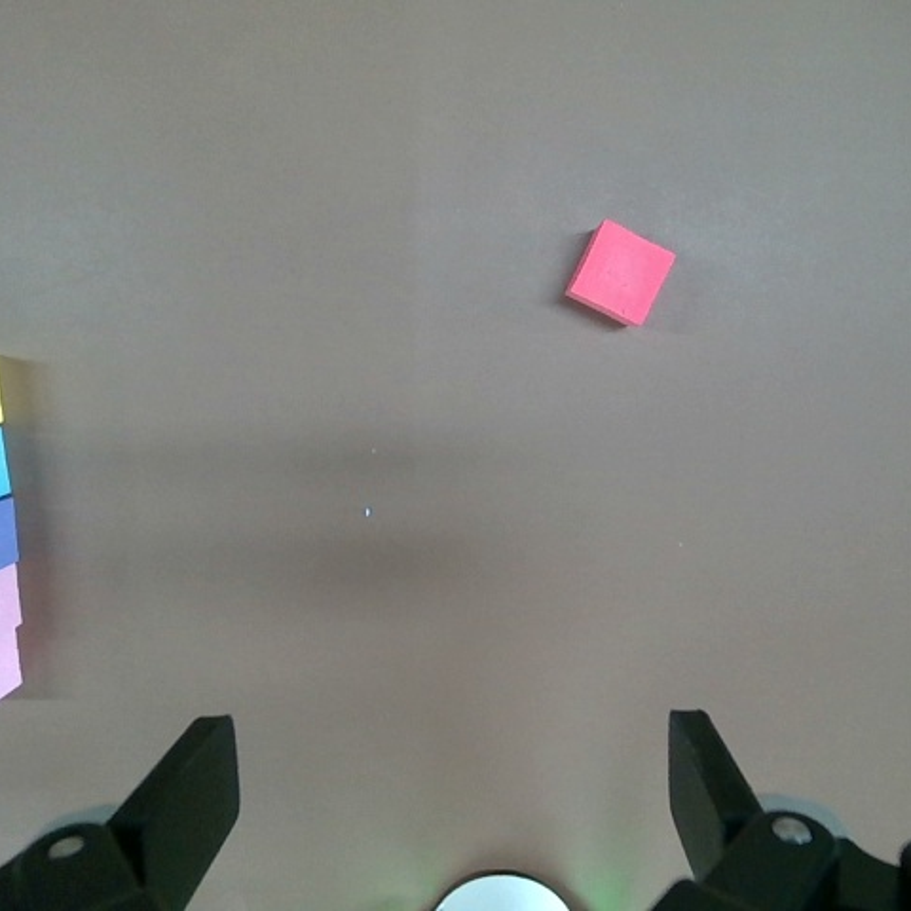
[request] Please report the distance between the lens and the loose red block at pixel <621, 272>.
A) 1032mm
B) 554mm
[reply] B)
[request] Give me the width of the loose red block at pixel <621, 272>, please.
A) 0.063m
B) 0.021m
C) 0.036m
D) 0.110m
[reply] A)
